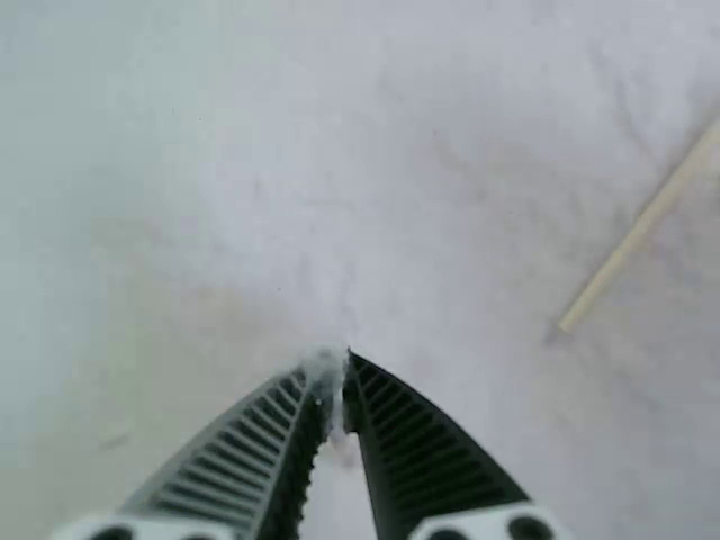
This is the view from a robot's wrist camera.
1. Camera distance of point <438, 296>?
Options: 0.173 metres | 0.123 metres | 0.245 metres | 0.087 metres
0.173 metres
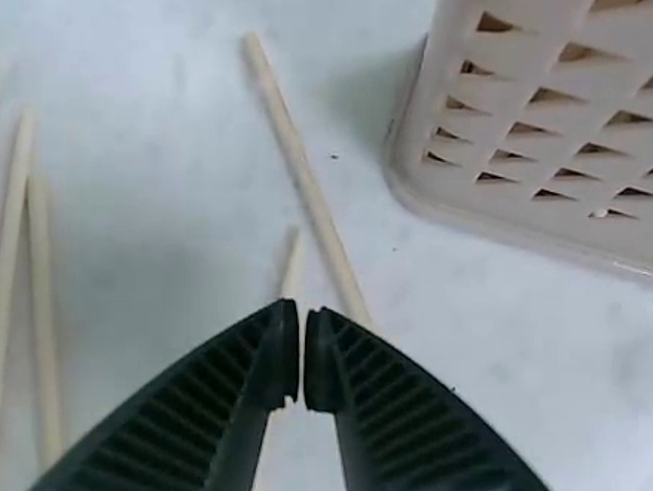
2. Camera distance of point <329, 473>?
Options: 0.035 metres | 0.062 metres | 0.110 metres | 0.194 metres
0.194 metres
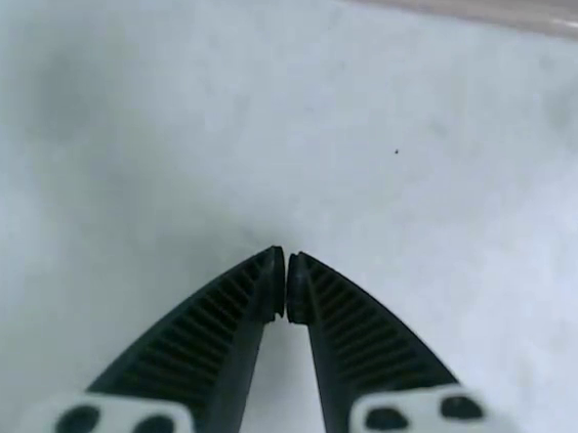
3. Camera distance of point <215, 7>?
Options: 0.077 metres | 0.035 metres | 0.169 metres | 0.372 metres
0.169 metres
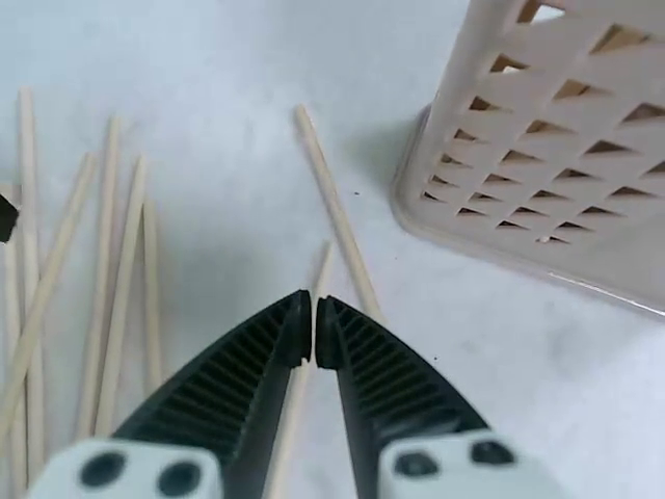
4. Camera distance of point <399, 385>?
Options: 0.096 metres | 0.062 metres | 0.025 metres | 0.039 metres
0.096 metres
